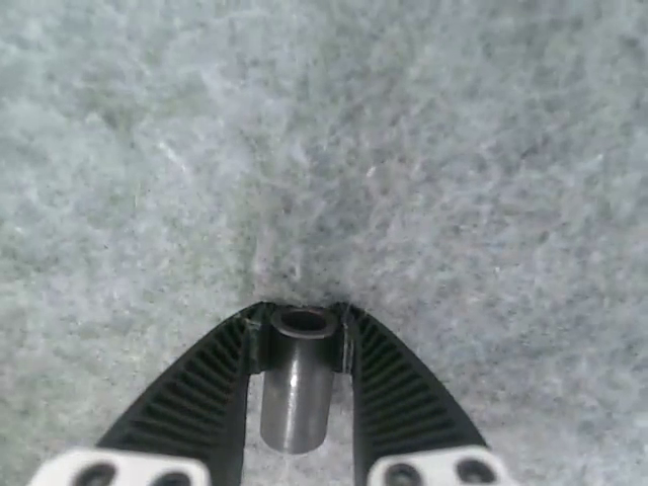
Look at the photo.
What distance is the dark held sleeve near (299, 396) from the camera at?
around 0.111 m

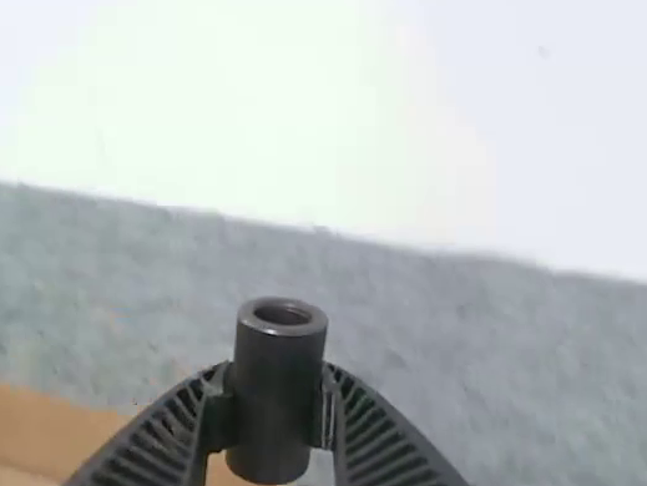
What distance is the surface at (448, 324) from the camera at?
around 0.293 m

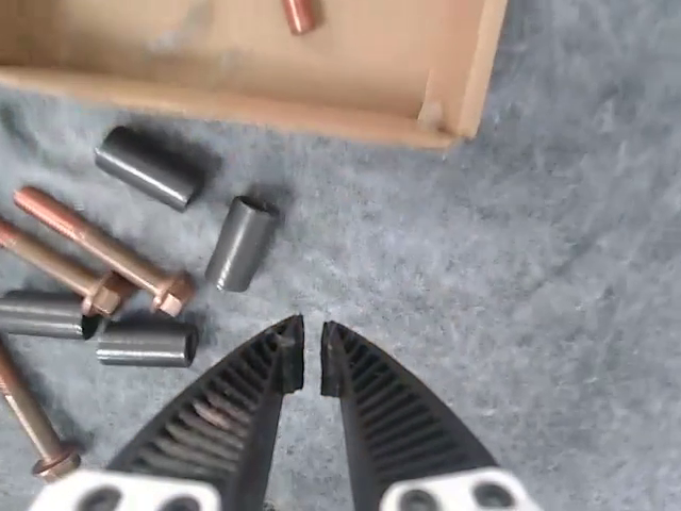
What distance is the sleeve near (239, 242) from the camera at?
around 0.174 m

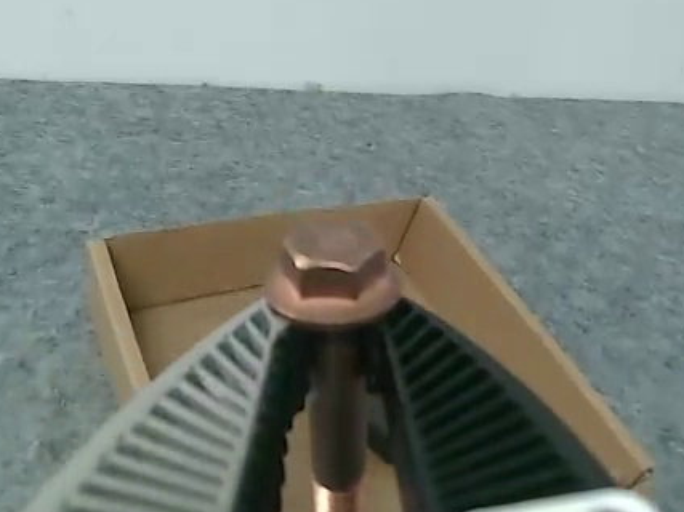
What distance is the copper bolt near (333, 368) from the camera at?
around 0.111 m

